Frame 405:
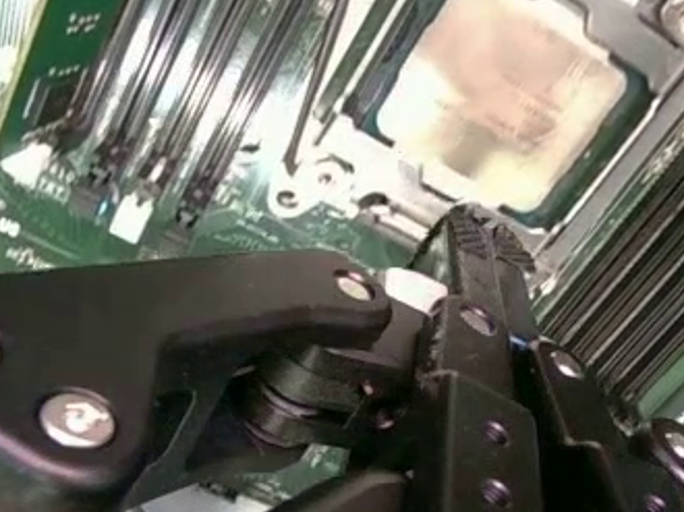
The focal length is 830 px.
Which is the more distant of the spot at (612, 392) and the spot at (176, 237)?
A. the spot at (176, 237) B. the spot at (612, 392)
B. the spot at (612, 392)
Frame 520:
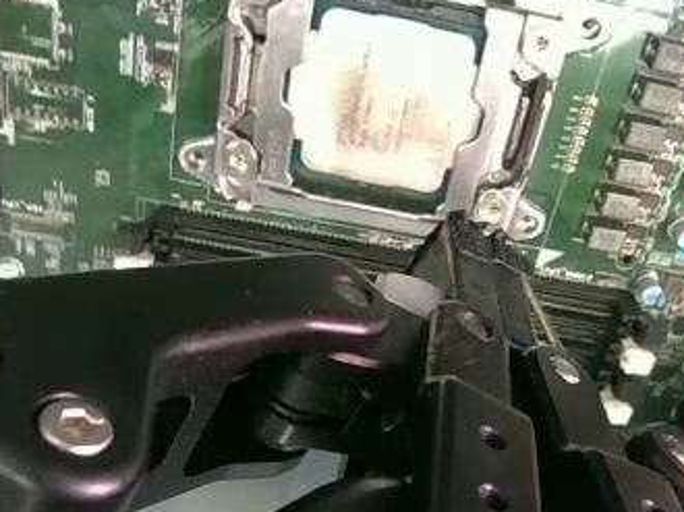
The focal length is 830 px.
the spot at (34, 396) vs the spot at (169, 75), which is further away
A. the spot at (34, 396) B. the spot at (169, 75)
B. the spot at (169, 75)
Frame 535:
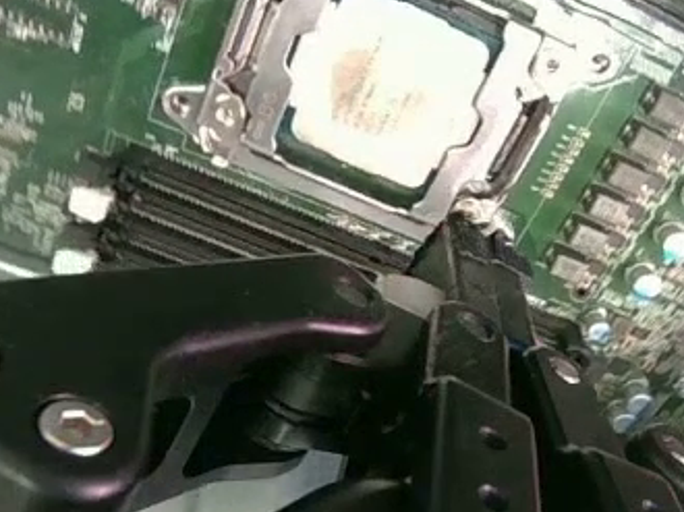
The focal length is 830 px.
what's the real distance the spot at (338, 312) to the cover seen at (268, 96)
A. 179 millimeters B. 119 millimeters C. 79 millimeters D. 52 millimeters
B. 119 millimeters
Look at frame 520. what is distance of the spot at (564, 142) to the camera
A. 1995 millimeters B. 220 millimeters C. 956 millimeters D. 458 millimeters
B. 220 millimeters
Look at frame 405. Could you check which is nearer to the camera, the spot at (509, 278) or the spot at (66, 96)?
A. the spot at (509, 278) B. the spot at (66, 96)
A. the spot at (509, 278)
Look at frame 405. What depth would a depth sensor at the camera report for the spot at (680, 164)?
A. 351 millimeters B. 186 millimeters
B. 186 millimeters
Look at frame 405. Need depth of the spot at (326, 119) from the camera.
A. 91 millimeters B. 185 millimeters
B. 185 millimeters
